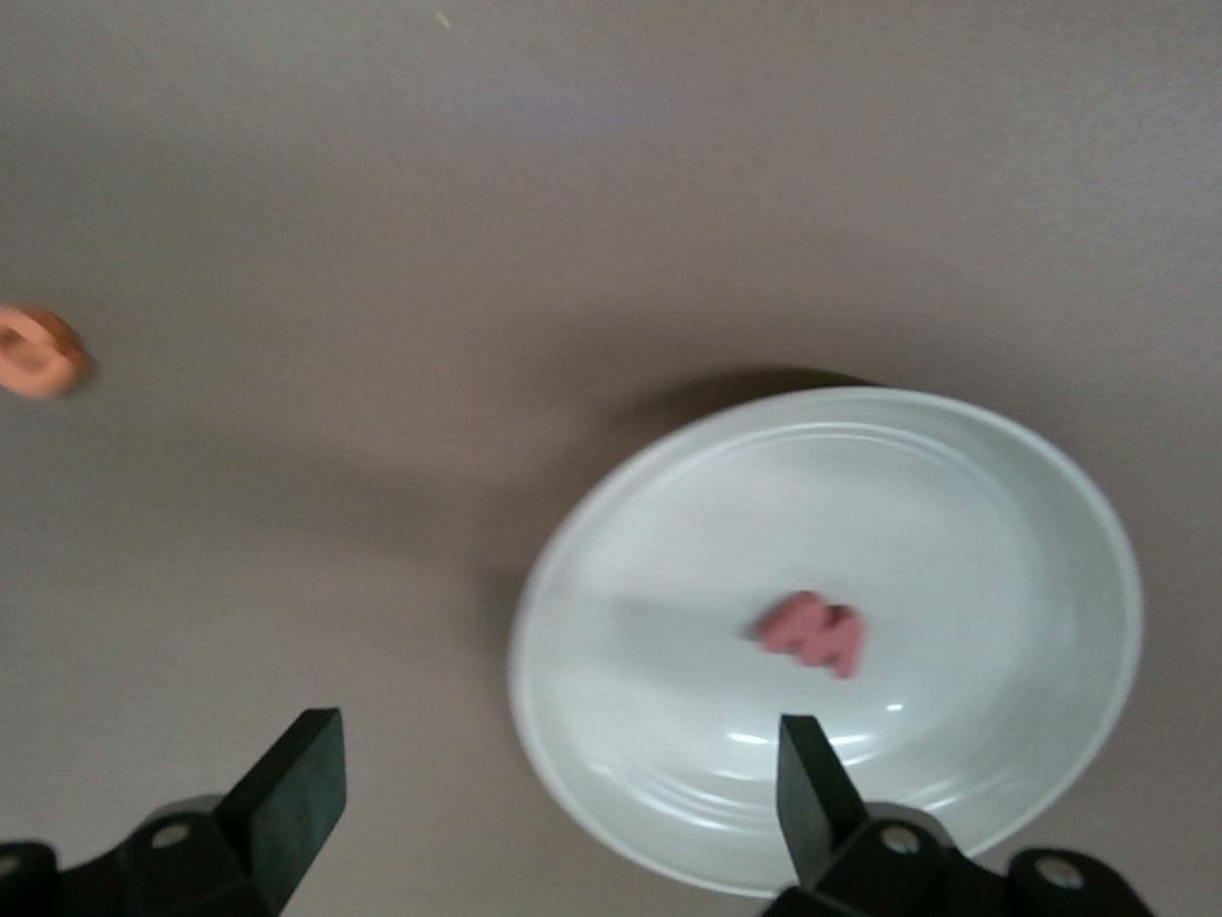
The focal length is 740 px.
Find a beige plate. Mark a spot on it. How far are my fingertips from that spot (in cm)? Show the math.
Where the fingertips would meet: at (566, 730), depth ≈ 16.4 cm
Beige plate: at (631, 767), depth ≈ 27.4 cm
Ahead = object depth - fingertip depth = 27.4 - 16.4 = 11.0 cm
Right of the fingertips ≈ 1.7 cm
Down from the fingertips ≈ 5.4 cm
Distance = sqrt(ahead^2 + right^2 + down^2) = sqrt(11.0^2 + 1.7^2 + 5.4^2) = 12.4 cm
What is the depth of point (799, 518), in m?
0.240
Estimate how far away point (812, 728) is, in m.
0.137
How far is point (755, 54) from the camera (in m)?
0.196
